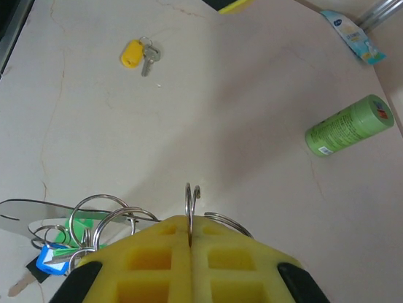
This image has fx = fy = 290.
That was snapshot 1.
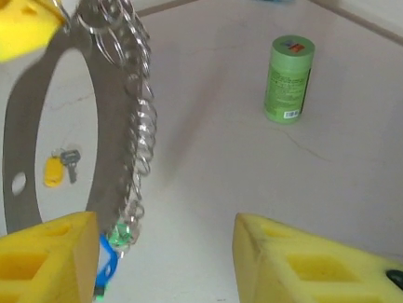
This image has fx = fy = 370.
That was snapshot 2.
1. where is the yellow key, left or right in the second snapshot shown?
Left
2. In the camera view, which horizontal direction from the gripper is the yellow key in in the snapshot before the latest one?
Left
